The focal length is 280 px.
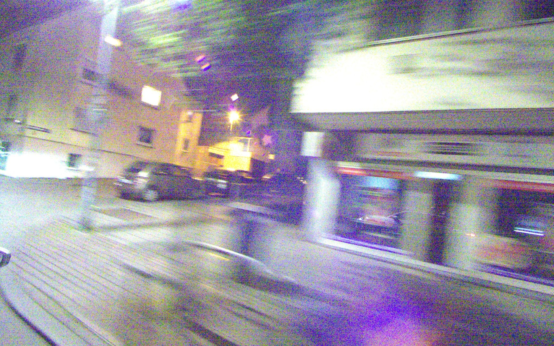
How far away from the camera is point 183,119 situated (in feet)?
72.8

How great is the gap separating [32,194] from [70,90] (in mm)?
8430

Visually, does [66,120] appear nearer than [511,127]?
No

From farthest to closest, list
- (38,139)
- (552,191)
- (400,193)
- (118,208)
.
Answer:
(38,139) > (400,193) > (118,208) > (552,191)

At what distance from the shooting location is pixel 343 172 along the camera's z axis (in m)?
7.38

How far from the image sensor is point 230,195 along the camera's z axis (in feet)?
47.8

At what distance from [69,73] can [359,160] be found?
53.4 ft

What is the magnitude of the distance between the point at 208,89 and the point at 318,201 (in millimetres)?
5041

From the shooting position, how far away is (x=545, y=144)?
5412 millimetres

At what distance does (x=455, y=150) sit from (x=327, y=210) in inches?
124

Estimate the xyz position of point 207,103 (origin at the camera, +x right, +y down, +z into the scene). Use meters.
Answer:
(-0.82, -0.86, 3.29)

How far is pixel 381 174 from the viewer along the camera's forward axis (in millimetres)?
6916

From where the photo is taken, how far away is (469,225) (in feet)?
19.9

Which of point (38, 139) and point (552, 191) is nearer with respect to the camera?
point (552, 191)

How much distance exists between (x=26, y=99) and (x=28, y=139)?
1.88m

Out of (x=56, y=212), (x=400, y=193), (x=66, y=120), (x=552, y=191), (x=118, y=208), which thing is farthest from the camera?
(x=66, y=120)

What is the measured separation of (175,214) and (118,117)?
1213cm

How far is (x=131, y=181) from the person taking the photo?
1041 centimetres

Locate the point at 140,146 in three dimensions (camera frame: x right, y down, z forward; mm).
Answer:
(-9241, -2182, 19080)

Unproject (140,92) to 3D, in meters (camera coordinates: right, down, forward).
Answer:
(-9.06, -5.61, 18.69)

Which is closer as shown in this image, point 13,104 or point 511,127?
point 511,127

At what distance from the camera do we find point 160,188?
1096 cm

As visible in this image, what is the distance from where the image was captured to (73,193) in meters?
10.9
